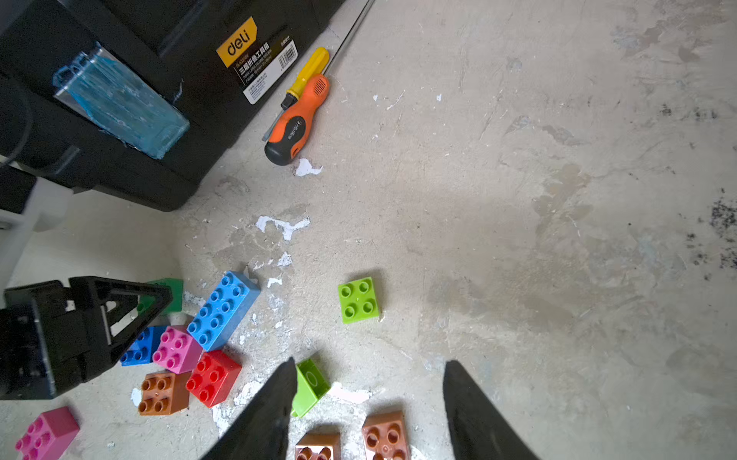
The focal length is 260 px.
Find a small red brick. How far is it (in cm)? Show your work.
Location: (213, 377)
Edge pixels: (195, 368), (231, 388)
Size in pixels = sqrt((231 - 195)^2 + (388 - 368)^2) = 41 px
Real size: about 3.5 cm
Distance from the camera = focal length * real size / size in pixels = 260 * 3.5 / 41 = 22.2 cm
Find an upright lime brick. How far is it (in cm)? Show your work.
Location: (358, 299)
Edge pixels: (340, 304), (376, 296)
Size in pixels = sqrt((376 - 340)^2 + (304 - 296)^2) = 37 px
Real size: about 3.2 cm
Distance from the camera = focal length * real size / size in pixels = 260 * 3.2 / 37 = 22.5 cm
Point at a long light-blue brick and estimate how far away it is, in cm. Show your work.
Location: (223, 309)
Edge pixels: (208, 299), (240, 322)
Size in pixels = sqrt((240 - 208)^2 + (322 - 299)^2) = 39 px
Real size: about 3.6 cm
Distance from the camera = focal length * real size / size in pixels = 260 * 3.6 / 39 = 24.0 cm
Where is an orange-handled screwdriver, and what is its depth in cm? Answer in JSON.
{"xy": [296, 119], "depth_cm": 27.3}
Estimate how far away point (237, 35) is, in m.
0.253
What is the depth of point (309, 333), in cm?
24.4
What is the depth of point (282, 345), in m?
0.245
